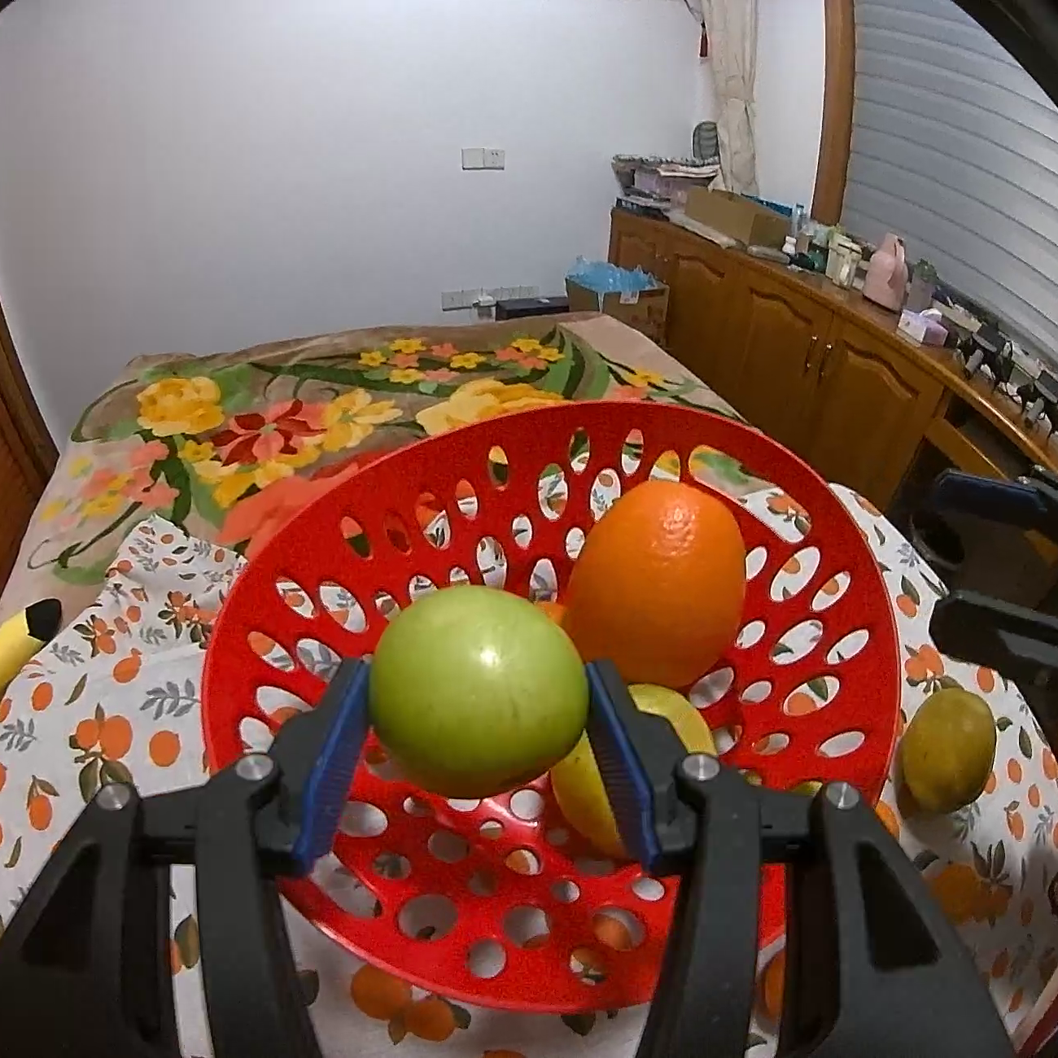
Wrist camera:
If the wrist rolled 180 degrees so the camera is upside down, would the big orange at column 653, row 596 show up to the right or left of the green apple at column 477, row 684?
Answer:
left
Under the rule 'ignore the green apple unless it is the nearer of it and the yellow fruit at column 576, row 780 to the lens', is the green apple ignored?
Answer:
no
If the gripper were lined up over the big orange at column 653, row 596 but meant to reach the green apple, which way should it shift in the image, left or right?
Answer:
left
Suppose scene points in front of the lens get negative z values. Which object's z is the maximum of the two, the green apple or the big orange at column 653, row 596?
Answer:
the green apple
